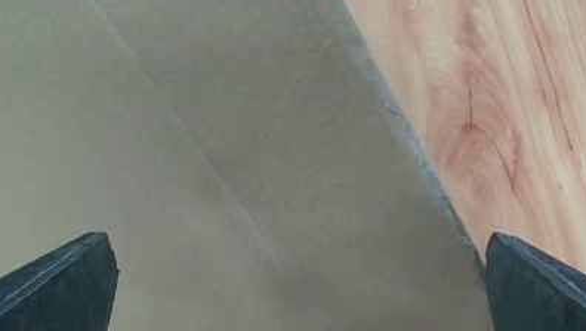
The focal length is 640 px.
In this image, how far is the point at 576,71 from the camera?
0.380 meters

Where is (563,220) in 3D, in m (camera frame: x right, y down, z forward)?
(0.159, 0.033, 0.371)

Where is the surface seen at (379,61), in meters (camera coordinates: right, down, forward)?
(0.049, -0.059, 0.360)

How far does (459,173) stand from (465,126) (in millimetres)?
28

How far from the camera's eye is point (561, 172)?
14.70 inches

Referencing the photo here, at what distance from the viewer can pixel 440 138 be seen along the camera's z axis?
0.363 meters

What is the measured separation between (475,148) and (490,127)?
15 millimetres

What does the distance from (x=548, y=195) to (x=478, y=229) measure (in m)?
0.048

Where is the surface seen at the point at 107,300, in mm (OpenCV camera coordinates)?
(-42, 31, 144)

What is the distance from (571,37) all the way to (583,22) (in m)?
0.013

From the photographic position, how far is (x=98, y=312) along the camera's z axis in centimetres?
13.7

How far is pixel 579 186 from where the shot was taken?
14.75 inches

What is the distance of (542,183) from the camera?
371mm

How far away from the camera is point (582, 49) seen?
0.382m

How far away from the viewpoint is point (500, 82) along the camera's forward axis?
1.218ft

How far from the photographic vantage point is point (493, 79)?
0.371 m
